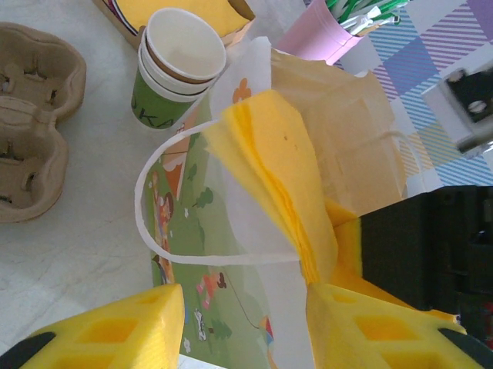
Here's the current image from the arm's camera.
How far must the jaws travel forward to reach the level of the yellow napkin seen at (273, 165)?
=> 5.8 cm.
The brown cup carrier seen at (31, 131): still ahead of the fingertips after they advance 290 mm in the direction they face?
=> No.
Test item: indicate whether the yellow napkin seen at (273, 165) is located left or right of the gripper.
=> Right.
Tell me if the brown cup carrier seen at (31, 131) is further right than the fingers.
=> No.
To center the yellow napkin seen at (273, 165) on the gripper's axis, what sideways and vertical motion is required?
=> 1.4 cm to the right, 2.1 cm up.
